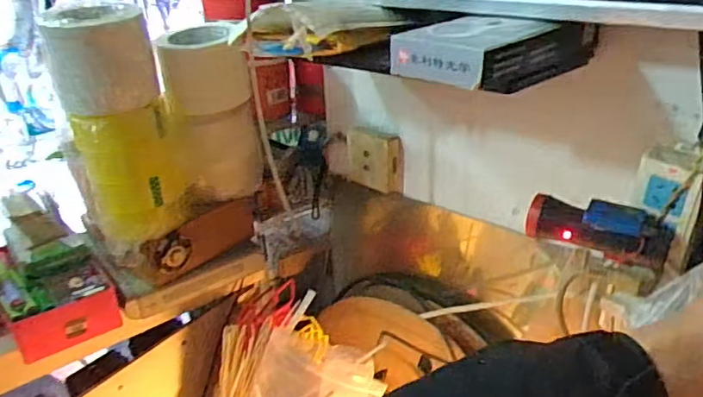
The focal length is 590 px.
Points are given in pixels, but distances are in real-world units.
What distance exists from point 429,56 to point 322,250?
64.1cm

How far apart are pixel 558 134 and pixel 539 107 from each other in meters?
0.038

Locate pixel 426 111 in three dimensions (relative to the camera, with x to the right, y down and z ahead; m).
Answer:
(0.100, -0.115, 0.785)

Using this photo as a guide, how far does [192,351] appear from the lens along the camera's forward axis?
0.910 m

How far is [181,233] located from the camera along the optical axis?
32.05 inches

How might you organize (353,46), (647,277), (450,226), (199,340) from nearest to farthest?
(647,277), (353,46), (199,340), (450,226)

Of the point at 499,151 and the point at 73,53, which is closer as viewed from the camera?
the point at 73,53

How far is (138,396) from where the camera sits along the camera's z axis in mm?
856

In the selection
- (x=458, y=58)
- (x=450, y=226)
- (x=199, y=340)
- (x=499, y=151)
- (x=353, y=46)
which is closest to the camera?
(x=458, y=58)

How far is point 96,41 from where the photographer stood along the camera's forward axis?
675 mm

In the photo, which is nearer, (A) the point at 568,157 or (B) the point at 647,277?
(B) the point at 647,277

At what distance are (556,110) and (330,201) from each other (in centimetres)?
47.1

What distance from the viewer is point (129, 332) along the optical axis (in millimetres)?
837

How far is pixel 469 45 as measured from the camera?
0.495m

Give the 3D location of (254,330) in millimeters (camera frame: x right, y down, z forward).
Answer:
(-141, 191, 860)

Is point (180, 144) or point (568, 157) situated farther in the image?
point (180, 144)

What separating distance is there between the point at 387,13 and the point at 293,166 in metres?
0.432

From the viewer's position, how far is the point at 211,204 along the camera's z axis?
0.836 meters

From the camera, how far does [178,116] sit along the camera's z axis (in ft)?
2.578

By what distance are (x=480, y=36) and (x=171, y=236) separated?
0.493m

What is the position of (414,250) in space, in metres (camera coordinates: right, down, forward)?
(0.122, 0.100, 1.139)

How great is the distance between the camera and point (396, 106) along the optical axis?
0.817 m

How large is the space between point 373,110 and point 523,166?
0.240 meters
